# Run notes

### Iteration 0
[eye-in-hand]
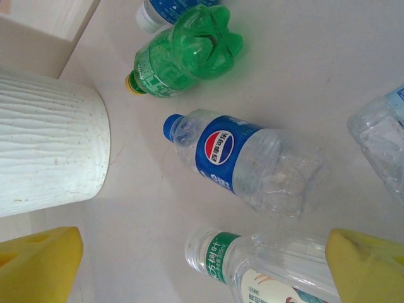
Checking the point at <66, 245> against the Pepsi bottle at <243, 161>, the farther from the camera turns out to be the Pepsi bottle at <243, 161>.
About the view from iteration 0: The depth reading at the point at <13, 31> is 19.9 inches.

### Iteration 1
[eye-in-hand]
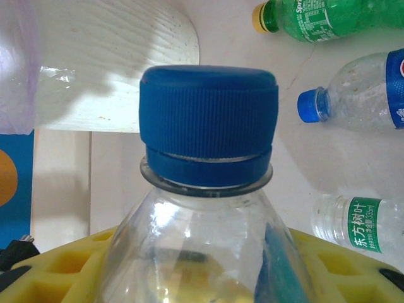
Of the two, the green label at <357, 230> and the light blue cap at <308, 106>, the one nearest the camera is the green label.
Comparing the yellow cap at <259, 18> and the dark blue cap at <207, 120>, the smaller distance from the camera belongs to the dark blue cap.

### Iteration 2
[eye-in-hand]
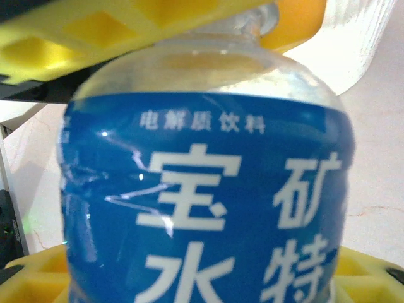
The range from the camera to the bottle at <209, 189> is 1.9 inches.
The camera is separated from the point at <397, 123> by 10.9 inches.
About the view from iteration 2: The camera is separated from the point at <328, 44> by 9.3 inches.
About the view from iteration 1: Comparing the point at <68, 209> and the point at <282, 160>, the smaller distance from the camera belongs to the point at <282, 160>.
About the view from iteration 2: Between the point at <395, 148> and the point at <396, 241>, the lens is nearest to the point at <396, 241>.
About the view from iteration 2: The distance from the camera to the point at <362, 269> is 2.5 inches.
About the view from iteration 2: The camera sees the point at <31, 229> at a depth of 14.7 inches.
